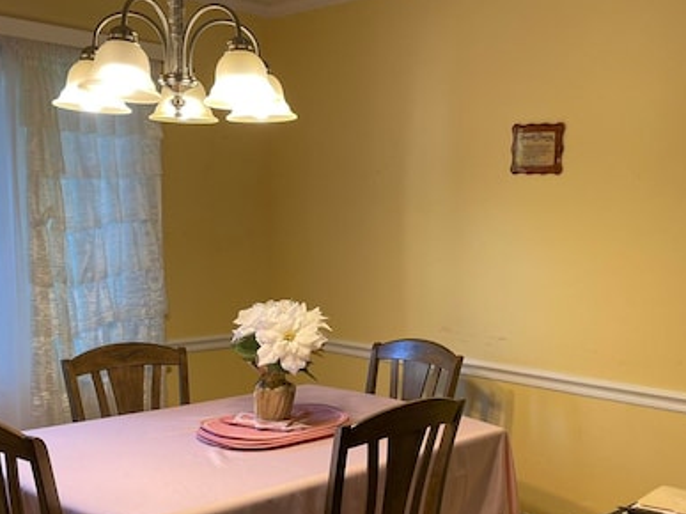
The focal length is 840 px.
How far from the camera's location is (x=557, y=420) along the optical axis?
3032mm

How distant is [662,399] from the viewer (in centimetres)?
272

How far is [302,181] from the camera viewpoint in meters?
4.06

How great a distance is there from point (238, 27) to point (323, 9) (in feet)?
6.31

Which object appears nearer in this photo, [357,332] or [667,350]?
[667,350]

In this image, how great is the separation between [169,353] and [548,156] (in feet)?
4.99

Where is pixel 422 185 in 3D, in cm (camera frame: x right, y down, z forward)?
(33, -30, 351)

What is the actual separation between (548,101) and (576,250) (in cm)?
55

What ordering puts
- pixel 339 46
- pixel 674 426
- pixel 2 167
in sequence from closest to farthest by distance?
pixel 674 426
pixel 2 167
pixel 339 46

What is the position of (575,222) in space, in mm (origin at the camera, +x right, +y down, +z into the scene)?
(829, -124, 2968)

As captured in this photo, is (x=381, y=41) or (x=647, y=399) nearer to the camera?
(x=647, y=399)

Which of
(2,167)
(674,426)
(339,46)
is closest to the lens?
(674,426)

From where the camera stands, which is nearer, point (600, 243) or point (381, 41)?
point (600, 243)

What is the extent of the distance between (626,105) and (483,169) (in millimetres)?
641

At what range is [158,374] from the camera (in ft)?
9.61

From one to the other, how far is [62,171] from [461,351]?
1.72 meters

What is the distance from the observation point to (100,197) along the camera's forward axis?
3.52m

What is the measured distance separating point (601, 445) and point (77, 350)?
206 cm

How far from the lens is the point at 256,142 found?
13.7ft

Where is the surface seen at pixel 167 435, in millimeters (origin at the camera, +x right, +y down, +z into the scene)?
(-498, 510, 2438)

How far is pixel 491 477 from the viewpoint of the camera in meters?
2.50

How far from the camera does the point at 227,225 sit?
160 inches

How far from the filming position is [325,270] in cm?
396
